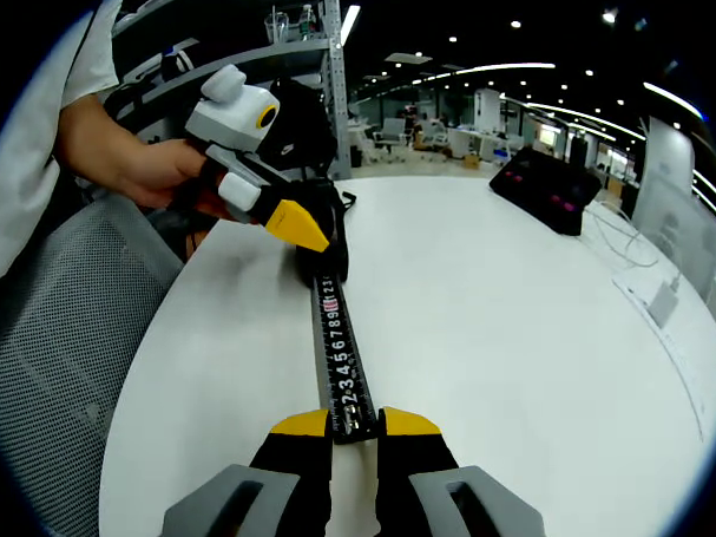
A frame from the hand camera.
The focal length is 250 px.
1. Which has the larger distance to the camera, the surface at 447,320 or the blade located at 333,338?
The surface at 447,320.
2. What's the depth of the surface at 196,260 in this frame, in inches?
12.1 in.
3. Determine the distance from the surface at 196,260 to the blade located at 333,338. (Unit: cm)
27.3 cm.
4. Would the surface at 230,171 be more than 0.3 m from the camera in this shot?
No.
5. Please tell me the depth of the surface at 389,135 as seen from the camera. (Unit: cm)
447.9 cm.
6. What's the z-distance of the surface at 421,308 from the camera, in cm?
20.7 cm.
